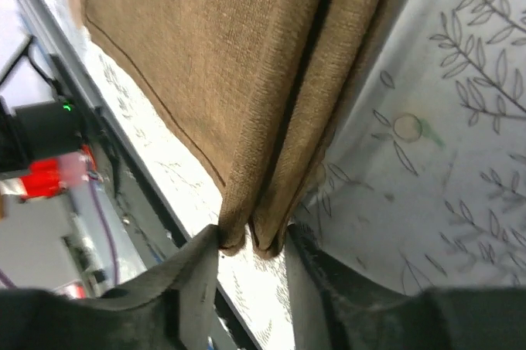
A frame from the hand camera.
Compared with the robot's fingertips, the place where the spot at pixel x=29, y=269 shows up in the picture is lower.
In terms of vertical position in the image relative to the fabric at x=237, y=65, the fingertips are further down.
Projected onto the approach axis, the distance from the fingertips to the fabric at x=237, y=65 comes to 4.6 centimetres.
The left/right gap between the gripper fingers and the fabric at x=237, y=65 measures 0.6 centimetres left.
